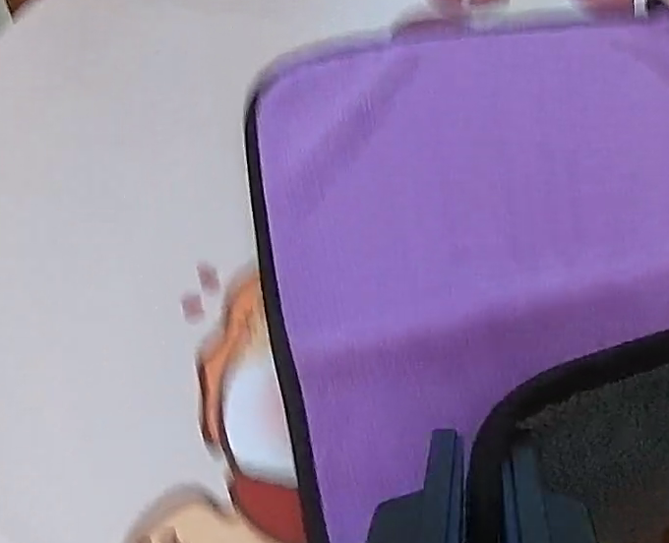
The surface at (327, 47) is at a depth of 13.2in.
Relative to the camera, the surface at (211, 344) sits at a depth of 9.6in.
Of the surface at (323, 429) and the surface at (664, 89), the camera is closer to the surface at (323, 429).
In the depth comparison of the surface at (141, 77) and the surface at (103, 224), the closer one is the surface at (103, 224).
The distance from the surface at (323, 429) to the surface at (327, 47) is 8.6in.
